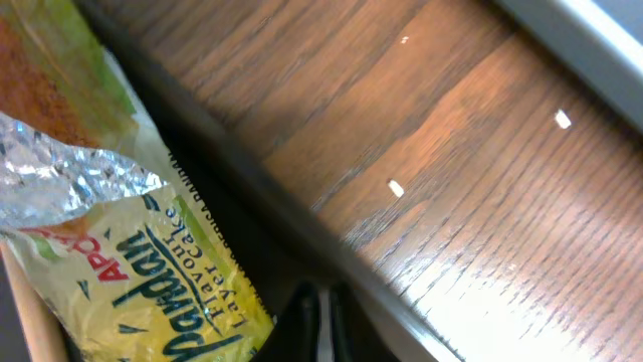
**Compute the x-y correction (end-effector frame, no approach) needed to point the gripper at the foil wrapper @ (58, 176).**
left 55 millimeters; up 43 millimeters

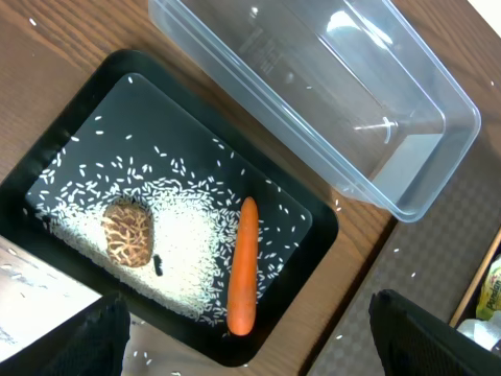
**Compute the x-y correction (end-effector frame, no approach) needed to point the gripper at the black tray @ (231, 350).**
left 20 millimeters; down 233 millimeters

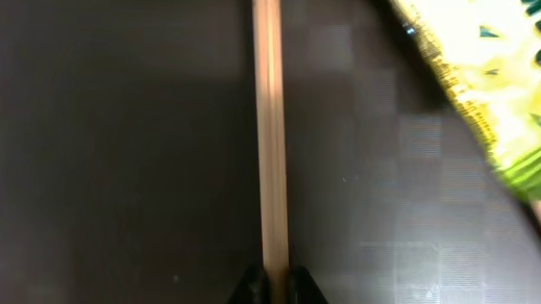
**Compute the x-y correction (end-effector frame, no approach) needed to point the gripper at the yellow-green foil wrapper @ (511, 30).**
right 52 millimeters; up 66 millimeters

